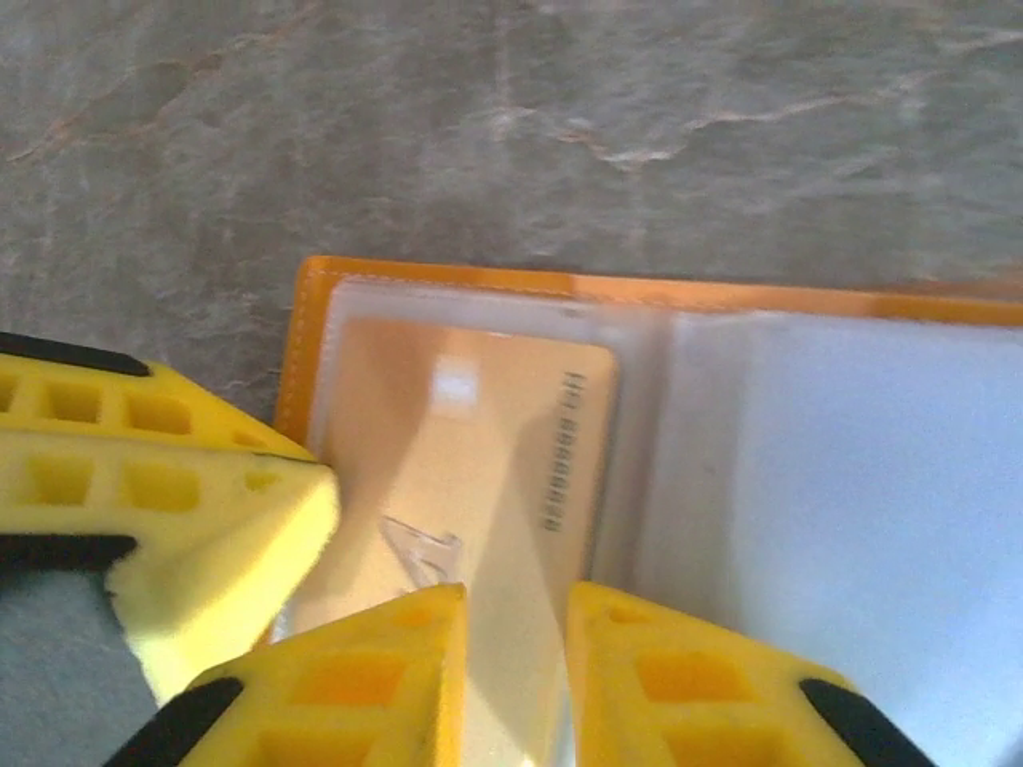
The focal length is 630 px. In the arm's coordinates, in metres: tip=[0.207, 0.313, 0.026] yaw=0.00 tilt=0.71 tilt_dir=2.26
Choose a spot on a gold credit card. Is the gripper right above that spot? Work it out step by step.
Gold credit card: pixel (467, 435)
Going straight down, the gripper lands at: (534, 605)
Error right in the picture ≈ -0.013 m
Error up in the picture ≈ 0.026 m
Picture right, in the arm's axes = (cos(yaw), sin(yaw)) = (cos(0.00), sin(0.00)) = (1.000, 0.000)
Picture up, in the arm's axes = (-sin(yaw), cos(yaw)) = (0.000, 1.000)
Move = error right × picture right + error up × picture up = -0.013 × (1.000, 0.000) + 0.026 × (0.000, 1.000) = (-0.013, 0.026) m
New position = tip + move = (0.207, 0.313) + (-0.013, 0.026) = (0.194, 0.339) m
Length of the move = √((-0.013)² + 0.026²) = 0.029 m
Lined up (within 0.02 m)? 0.029 ≥ 0.02, so no
